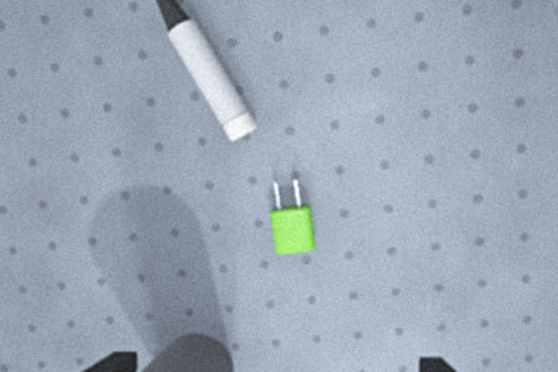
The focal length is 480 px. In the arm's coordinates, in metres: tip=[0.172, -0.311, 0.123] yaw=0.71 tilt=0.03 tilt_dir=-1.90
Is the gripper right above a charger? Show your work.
Charger: pixel (291, 225)
Where the gripper would land: (310, 216)
Offset right in the image ≈ -0.012 m
Offset up in the image ≈ -0.004 m
Image right, in the arm's axes = (cos(yaw), sin(yaw)) = (cos(0.71), sin(0.71)) = (0.758, 0.652)
Image up, in the arm's axes = (-sin(yaw), cos(yaw)) = (-0.652, 0.758)
Move = offset right × image right + offset up × image up = -0.012 × (0.758, 0.652) + (-0.004) × (-0.652, 0.758) = (-0.006, -0.011) m
Target = tip + move = (0.172, -0.311) + (-0.006, -0.011) = (0.166, -0.322) m
Distance to move = √((-0.006)² + (-0.011)²) = 0.013 m
Lined up (within 0.02 m)? 0.013 < 0.02, so yes
